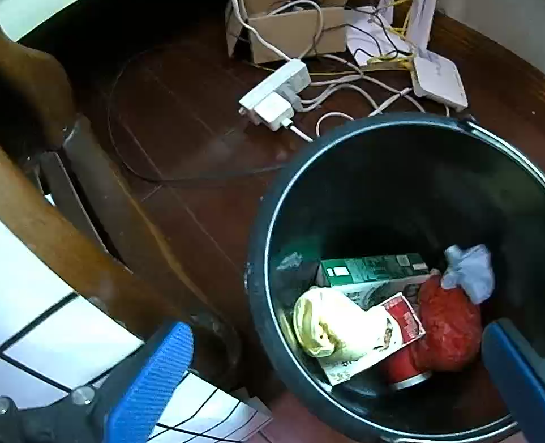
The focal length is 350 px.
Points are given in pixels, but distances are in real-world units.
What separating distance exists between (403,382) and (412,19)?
0.667 metres

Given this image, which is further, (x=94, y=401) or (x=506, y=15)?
(x=506, y=15)

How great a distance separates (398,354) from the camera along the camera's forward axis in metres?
0.335

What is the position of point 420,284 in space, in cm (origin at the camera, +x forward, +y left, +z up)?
(37.6, -17.2, -7.5)

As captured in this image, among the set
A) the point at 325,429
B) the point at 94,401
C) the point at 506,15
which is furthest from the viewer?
the point at 506,15

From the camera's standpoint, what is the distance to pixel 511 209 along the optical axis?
24.4 centimetres

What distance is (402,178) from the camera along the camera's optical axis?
11.86 inches

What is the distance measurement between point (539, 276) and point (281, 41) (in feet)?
1.968

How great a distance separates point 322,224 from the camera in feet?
1.065

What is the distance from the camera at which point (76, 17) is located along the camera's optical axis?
2.498ft

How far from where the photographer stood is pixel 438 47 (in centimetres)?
65.8

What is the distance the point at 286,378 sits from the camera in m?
0.173

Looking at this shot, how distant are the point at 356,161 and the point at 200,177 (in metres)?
0.337

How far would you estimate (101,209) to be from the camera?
43.4 centimetres

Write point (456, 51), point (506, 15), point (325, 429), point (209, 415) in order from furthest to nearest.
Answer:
point (456, 51)
point (506, 15)
point (325, 429)
point (209, 415)

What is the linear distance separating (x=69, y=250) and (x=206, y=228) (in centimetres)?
41.3

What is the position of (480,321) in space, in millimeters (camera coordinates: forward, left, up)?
(298, -209, -105)

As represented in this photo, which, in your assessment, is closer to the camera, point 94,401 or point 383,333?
point 94,401

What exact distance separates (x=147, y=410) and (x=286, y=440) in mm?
343

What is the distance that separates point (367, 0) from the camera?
751 millimetres

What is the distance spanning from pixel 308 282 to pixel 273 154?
0.260 m

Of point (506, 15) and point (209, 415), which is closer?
point (209, 415)

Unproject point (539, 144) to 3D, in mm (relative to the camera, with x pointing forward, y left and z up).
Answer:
(509, -507, 153)
